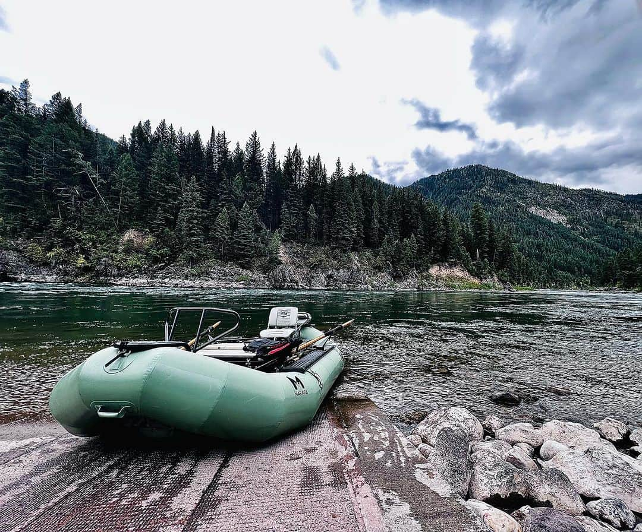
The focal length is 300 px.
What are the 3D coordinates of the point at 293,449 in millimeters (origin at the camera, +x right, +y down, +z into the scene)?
(-327, 2178, 3496)

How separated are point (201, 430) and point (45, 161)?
69.7 metres

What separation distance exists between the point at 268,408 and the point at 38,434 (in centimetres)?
330

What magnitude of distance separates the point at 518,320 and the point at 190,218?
47.9m

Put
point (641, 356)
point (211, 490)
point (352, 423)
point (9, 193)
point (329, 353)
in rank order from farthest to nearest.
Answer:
1. point (9, 193)
2. point (641, 356)
3. point (329, 353)
4. point (352, 423)
5. point (211, 490)

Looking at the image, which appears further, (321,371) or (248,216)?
(248,216)

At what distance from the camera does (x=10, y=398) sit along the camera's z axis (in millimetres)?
5398

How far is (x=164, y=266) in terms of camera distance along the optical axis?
1757 inches

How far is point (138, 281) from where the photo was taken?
41344mm

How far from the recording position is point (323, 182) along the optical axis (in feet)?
216

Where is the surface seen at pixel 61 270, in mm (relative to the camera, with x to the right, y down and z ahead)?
(-34537, 593, 39312)

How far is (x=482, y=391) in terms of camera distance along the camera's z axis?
264 inches

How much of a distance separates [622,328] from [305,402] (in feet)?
60.8

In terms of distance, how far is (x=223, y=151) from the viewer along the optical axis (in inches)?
2785

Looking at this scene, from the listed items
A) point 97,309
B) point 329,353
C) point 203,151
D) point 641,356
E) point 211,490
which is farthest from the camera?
point 203,151

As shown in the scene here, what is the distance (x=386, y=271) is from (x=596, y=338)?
144 feet

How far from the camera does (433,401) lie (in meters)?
6.13

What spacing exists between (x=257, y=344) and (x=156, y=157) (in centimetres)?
6710

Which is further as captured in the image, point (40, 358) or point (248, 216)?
point (248, 216)

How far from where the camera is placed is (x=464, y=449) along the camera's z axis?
3.88 meters

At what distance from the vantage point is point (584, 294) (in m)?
53.8

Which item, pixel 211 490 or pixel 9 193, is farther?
pixel 9 193

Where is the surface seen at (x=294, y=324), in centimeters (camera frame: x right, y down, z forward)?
(-65, 144, 728)
